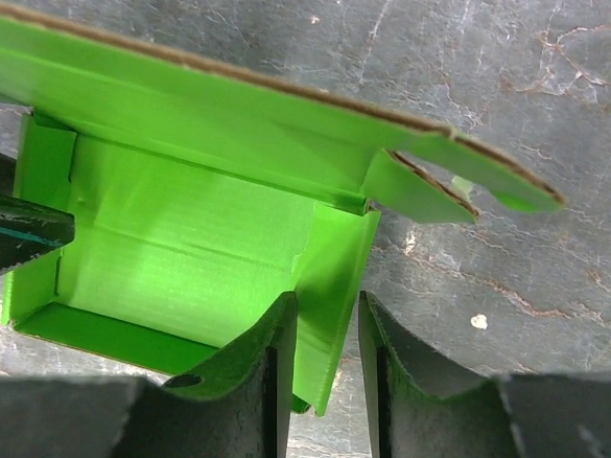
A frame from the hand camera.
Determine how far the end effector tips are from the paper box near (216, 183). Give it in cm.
6.5
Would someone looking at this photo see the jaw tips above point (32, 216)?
no
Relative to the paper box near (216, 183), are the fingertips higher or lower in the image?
lower
